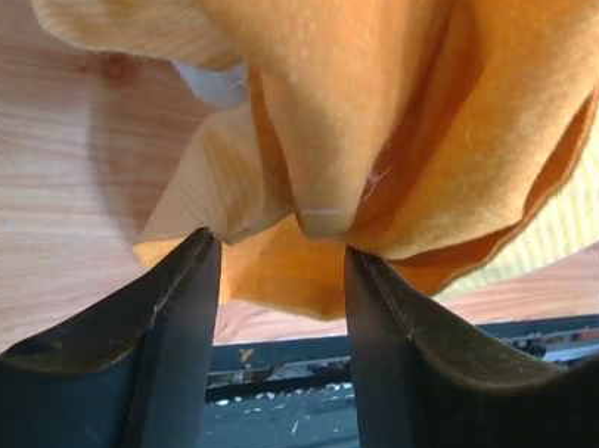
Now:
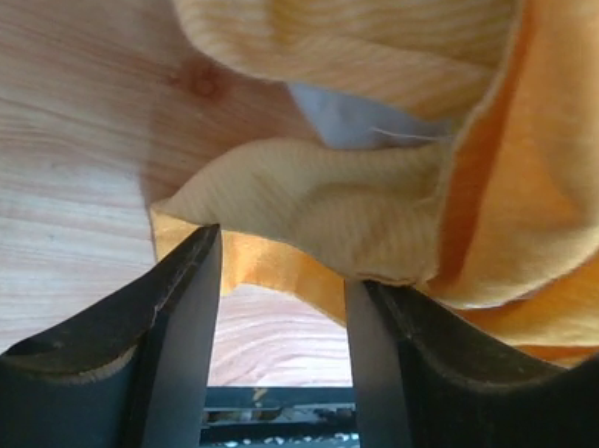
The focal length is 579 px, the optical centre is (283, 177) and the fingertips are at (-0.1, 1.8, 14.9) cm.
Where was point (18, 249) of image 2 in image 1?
out of view
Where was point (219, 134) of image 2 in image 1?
[141, 111]
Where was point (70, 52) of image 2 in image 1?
out of view
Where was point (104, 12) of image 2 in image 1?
[4, 16]
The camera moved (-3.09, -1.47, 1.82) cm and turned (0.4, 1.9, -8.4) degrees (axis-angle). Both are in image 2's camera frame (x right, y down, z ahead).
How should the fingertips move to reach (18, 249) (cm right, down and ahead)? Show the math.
Same point in image 1: out of view, so can't triangulate
Depth ≈ 15.8 cm
Right of the camera = (x - centre x) × depth / focal length = (18 - 283) × 15.8 / 579 = -7.2 cm
Down from the camera = (y - centre y) × depth / focal length = (249 - 177) × 15.8 / 579 = 2.0 cm
From the fingertips = (right, down, depth) - fingertips = (-7.2, 2.0, 15.8) - (-0.1, 1.8, 14.9) = (-7.1, 0.2, 0.9) cm
Between the fingers? no
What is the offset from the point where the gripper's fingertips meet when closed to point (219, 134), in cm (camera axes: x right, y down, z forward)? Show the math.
Same point in image 1: (141, 111)
Lens distortion: small
With the camera's turn undone = (141, 111) rotated by (-0.4, -1.9, 8.4) degrees = (132, 93)
Disparity in x = 132 - 219 = -87 px
Pixels from centre = 132 - 283 = -151 px
Depth = (focal length × move right - pixels from centre × move ahead) / disparity = (579 × (-3.09) - (-151) × 1.82) / (-87) = (-1789.11 - (-274.82)) / (-87) = -1514.29 / (-87) = 17.4 cm
Right of the camera = (x - centre x) × depth / focal length = (219 - 283) × 17.4 / 579 = -1.9 cm
Down from the camera = (y - centre y) × depth / focal length = (134 - 177) × 17.4 / 579 = -1.3 cm
From the fingertips = (right, down, depth) - fingertips = (-1.9, -1.3, 17.4) - (-0.1, 1.8, 14.9) = (-1.8, -3.1, 2.5) cm
Between the fingers? no
